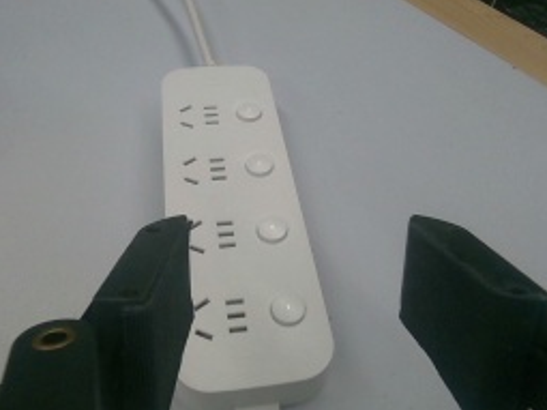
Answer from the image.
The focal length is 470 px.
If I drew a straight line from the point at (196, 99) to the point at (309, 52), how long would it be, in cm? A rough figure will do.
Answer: Roughly 13 centimeters in a straight line.
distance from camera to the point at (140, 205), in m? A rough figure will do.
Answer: It's roughly 0.27 meters from the lens.
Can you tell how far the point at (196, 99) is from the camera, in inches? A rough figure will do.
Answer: It's roughly 11 inches from the lens.
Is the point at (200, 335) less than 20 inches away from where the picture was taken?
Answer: yes
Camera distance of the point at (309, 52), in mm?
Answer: It's about 372 millimeters away.
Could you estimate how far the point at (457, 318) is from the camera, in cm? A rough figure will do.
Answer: Close to 8 centimeters.
